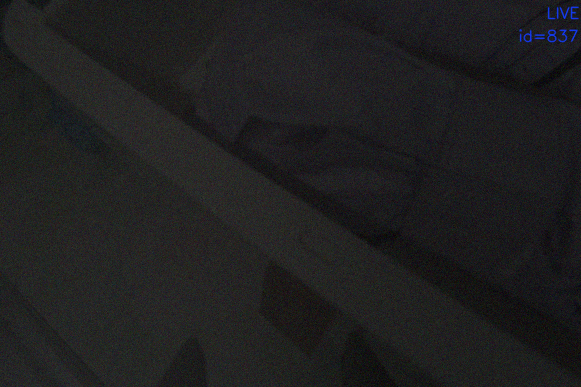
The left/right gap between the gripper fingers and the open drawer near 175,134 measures twenty-five millimetres to the left.
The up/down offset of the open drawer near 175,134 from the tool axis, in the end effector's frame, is fifty-one millimetres up.
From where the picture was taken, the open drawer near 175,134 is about ninety-two millimetres away.
